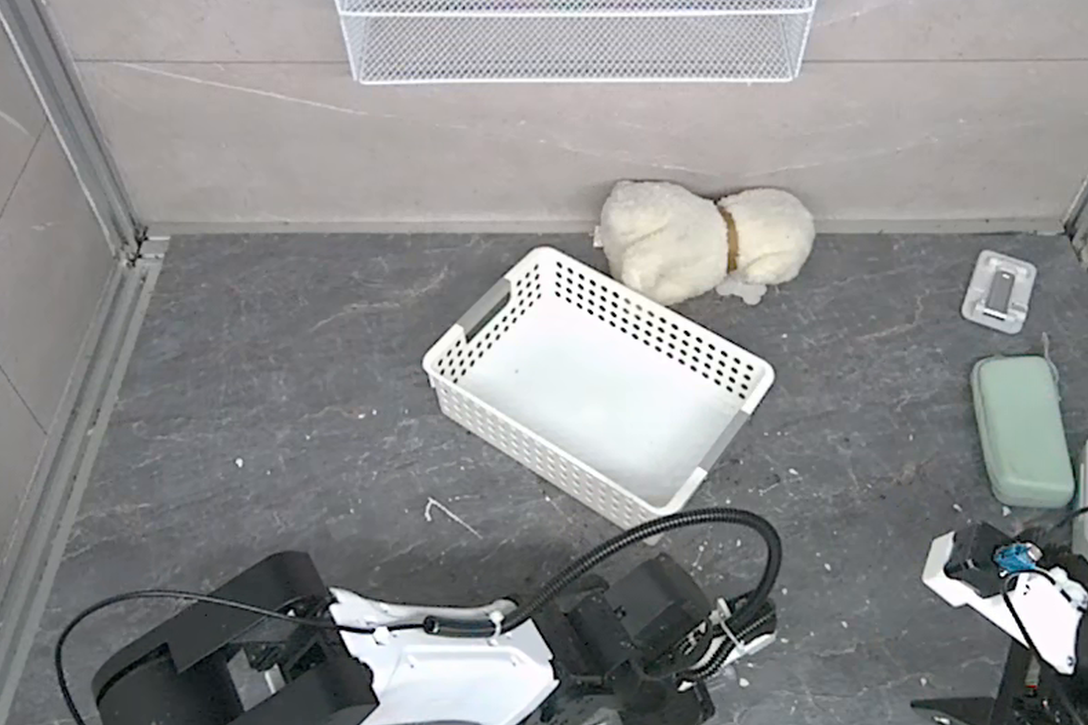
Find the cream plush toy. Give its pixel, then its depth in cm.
(672, 243), 108.8 cm
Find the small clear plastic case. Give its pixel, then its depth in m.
(1001, 283), 1.159 m
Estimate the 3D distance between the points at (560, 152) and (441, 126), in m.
0.142
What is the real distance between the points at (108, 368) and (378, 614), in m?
0.738
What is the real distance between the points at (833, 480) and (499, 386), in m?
0.359
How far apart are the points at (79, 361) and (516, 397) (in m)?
0.528
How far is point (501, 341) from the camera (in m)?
1.097
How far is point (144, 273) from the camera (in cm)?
122.5
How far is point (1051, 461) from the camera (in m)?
0.983
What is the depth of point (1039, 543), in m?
0.632
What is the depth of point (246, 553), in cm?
97.0
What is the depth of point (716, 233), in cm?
110.4
